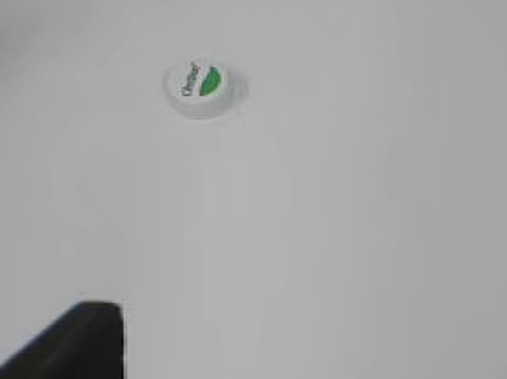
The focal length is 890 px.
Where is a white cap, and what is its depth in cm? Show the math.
Position in the image: (197, 86)
Edges: (164, 87), (233, 87)
Size in the image = 233 - 164 = 69 px
Actual size ≈ 3.4 cm
Depth = focal length * actual size / size in the image = 890 * 3.4 / 69 = 43.9 cm
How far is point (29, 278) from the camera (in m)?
0.386
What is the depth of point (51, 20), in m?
0.479
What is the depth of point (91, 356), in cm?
10.5
